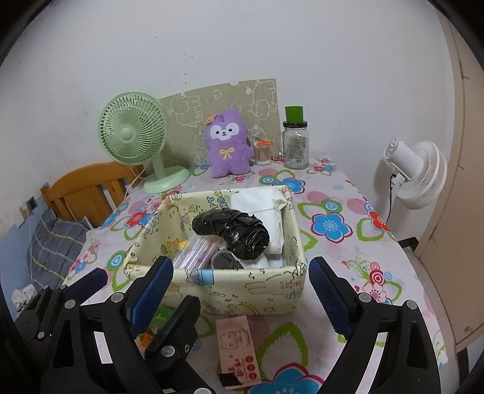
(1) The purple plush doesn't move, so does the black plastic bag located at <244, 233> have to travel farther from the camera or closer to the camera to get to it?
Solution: farther
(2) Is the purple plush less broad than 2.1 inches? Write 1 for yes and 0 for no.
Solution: 0
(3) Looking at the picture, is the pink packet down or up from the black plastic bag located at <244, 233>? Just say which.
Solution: down
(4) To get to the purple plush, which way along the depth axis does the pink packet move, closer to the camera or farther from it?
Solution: farther
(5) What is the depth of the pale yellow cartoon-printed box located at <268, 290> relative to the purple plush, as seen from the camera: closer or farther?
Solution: closer
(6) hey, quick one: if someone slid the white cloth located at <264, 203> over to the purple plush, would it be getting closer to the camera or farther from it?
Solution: farther
